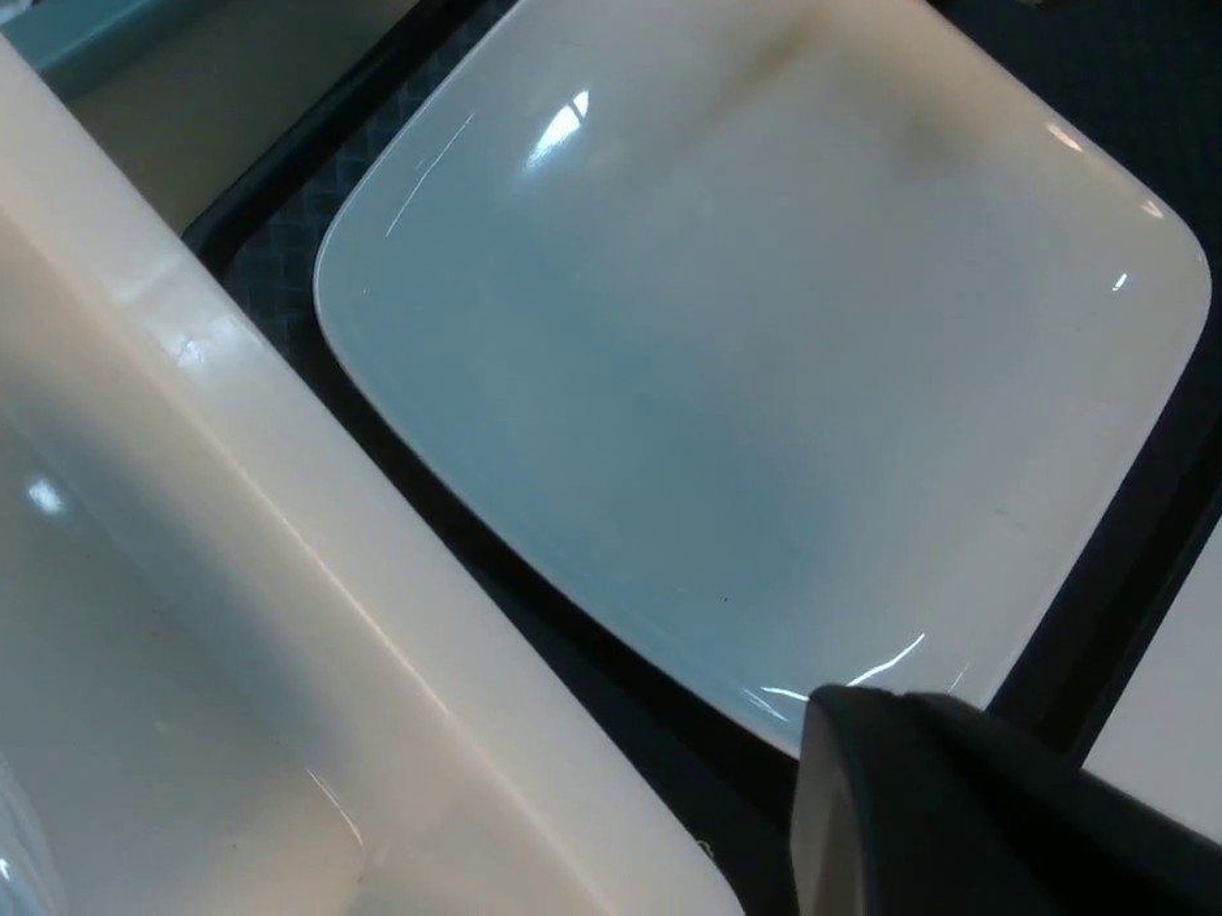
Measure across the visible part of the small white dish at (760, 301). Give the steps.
Actual span ≈ 25.2 cm
Edges: (462, 62), (1068, 569)
Span in the image = sqrt((1068 - 462)^2 + (569 - 62)^2) = 790 px
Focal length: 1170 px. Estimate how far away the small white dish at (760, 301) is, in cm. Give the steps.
Depth = focal length * actual span / span in the image = 1170 * 25.2 / 790 = 37.3 cm
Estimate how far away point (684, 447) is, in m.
0.361
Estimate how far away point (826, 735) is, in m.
0.104
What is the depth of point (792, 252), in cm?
38.5
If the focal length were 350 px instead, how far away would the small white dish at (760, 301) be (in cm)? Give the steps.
Depth = focal length * actual span / span in the image = 350 * 25.2 / 790 = 11.2 cm
